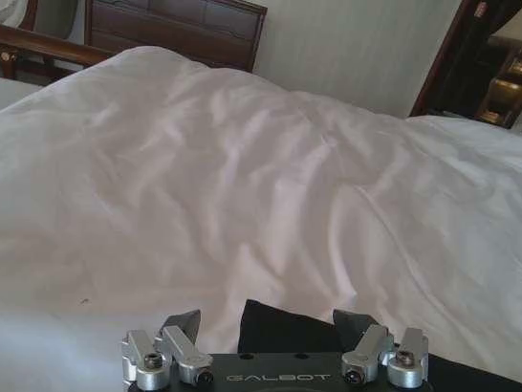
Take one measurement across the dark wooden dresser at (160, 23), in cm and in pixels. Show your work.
Physical span ≈ 113.8 cm
Edge pixels: (86, 14), (259, 37)
Span in the image = √((259 − 86)² + (37 − 14)²) = 175 px
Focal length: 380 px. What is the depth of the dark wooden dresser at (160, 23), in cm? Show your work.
Distance = focal length × physical span / span in the image = 380 × 113.8 / 175 = 247.1 cm
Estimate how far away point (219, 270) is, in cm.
31.7
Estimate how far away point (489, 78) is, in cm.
300.7
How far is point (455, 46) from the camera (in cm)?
303.6
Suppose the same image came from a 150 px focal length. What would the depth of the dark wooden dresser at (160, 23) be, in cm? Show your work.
Distance = focal length × physical span / span in the image = 150 × 113.8 / 175 = 97.5 cm
